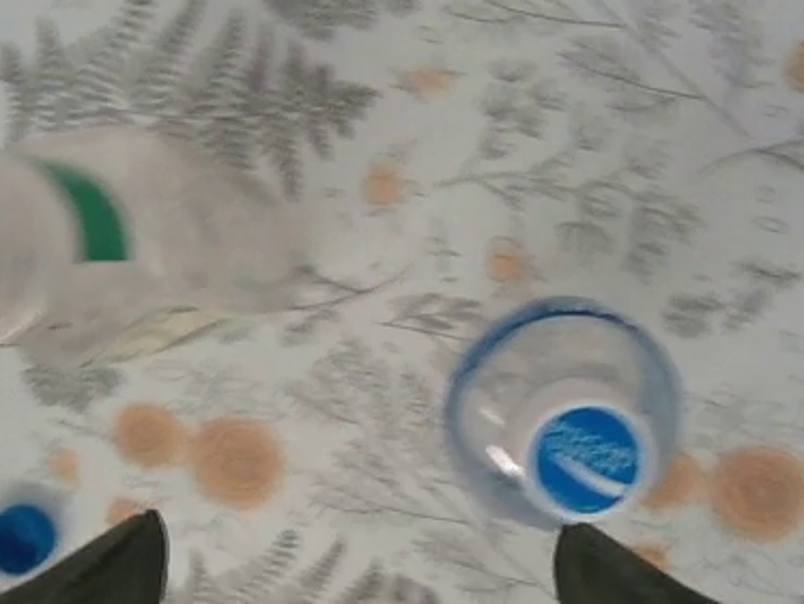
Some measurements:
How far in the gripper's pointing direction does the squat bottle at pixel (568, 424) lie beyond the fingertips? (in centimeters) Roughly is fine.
4
